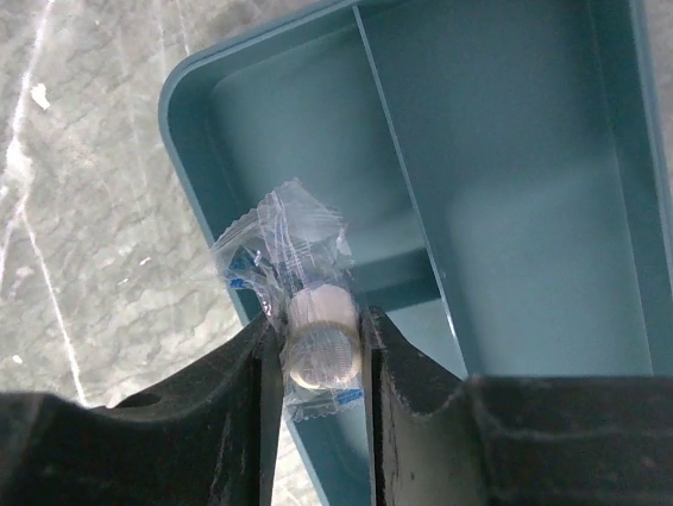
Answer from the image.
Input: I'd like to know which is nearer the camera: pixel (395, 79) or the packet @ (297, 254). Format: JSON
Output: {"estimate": "packet @ (297, 254)"}
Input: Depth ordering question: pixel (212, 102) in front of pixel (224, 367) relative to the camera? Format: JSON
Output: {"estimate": false}
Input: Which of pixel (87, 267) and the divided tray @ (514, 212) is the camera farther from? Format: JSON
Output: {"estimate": "pixel (87, 267)"}
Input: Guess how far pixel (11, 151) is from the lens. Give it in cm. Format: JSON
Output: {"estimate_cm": 21.0}
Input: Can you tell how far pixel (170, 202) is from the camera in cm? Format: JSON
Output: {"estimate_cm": 20.5}
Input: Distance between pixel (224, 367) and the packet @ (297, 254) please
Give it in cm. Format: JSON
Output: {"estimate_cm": 4.8}
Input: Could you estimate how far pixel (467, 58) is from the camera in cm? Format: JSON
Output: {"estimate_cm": 16.6}
